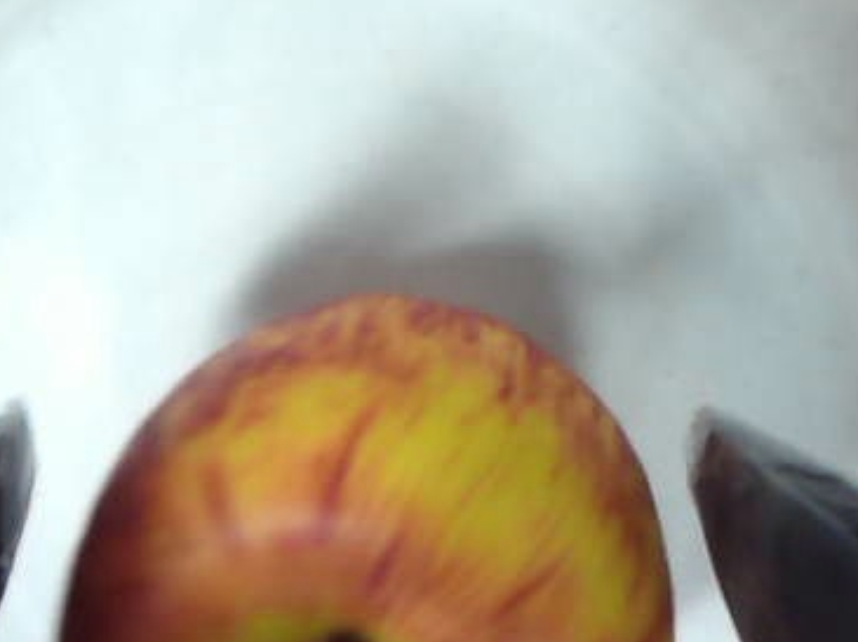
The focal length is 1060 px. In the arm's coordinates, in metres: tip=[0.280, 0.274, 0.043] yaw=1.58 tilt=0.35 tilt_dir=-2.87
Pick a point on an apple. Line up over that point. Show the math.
Apple: at (372, 577)
Going straight down, the gripper lands at: (366, 438)
Error right in the picture: about 0.004 m
Error up in the picture: about -0.004 m
Picture right, in the arm's axes = (cos(yaw), sin(yaw)) = (cos(1.58), sin(1.58)) = (-0.009, 1.000)
Picture up, in the arm's axes = (-sin(yaw), cos(yaw)) = (-1.000, -0.009)
Move = error right * picture right + error up * picture up = 0.004 * (-0.009, 1.000) + (-0.004) * (-1.000, -0.009) = (0.004, 0.004) m
Target = tip + move = (0.280, 0.274) + (0.004, 0.004) = (0.284, 0.278) m
Length of the move = sqrt(0.004^2 + 0.004^2) = 0.006 m
Lined up before the move (within 0.02 m)? 0.006 < 0.02, so yes
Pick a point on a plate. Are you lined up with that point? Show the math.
Plate: at (304, 27)
Going straight down, the gripper lands at: (366, 438)
Error right in the picture: about -0.012 m
Error up in the picture: about 0.056 m
Picture right, in the arm's axes = (cos(yaw), sin(yaw)) = (cos(1.58), sin(1.58)) = (-0.009, 1.000)
Picture up, in the arm's axes = (-sin(yaw), cos(yaw)) = (-1.000, -0.009)
Move = error right * picture right + error up * picture up = -0.012 * (-0.009, 1.000) + 0.056 * (-1.000, -0.009) = (-0.056, -0.013) m
Target = tip + move = (0.280, 0.274) + (-0.056, -0.013) = (0.224, 0.261) m
Length of the move = sqrt((-0.056)^2 + (-0.013)^2) = 0.057 m
Lined up (within 0.02 m)? 0.057 >= 0.02, so no
